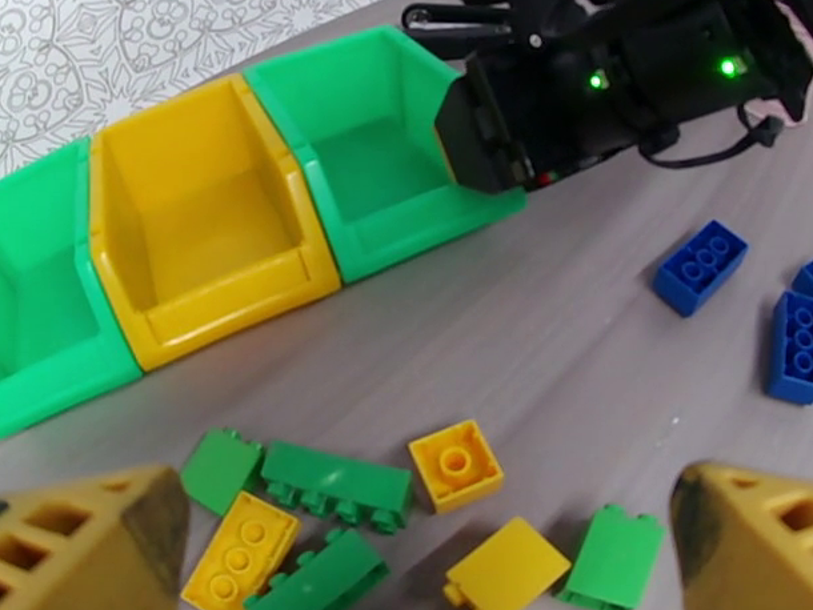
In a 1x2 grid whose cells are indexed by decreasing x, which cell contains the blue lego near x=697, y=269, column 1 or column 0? column 0
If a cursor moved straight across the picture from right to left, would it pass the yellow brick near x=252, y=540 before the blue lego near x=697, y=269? no
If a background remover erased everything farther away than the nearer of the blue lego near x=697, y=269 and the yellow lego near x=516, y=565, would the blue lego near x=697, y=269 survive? no
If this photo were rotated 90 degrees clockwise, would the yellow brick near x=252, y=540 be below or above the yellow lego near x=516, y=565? above
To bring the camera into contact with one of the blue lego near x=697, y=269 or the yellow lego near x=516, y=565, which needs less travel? the yellow lego
